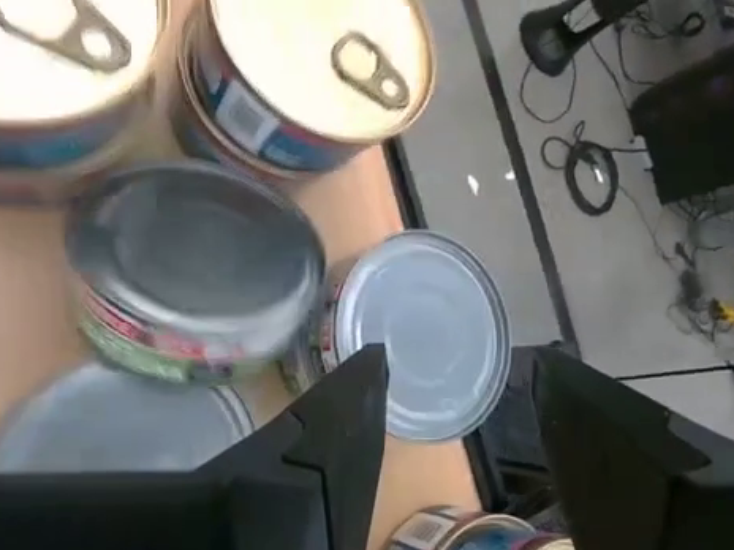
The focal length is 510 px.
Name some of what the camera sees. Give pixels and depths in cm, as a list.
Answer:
- silver-topped tin [423, 332]: 20.4 cm

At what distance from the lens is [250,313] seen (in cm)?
17.6

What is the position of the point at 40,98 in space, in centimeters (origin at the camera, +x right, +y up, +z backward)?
(-8.2, 4.4, -13.7)

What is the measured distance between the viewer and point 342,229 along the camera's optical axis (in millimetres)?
264

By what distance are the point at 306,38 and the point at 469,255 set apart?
10.7 centimetres

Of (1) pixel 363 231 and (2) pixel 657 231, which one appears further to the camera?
(2) pixel 657 231

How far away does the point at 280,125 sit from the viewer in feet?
0.578

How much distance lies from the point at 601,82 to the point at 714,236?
0.904m

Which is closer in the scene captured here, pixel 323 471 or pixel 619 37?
pixel 323 471

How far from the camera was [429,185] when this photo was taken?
1421mm

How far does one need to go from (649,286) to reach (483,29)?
1130 millimetres

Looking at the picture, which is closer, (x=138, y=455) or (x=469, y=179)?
(x=138, y=455)

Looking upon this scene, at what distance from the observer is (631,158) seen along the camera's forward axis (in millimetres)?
1972

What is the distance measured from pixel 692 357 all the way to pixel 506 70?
1.353 m

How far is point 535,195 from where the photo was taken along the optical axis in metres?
1.645

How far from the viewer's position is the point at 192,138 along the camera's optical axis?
0.216 metres

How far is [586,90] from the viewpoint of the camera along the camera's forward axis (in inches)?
74.67

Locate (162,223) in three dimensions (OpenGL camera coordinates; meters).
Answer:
(-0.068, 0.017, -0.179)
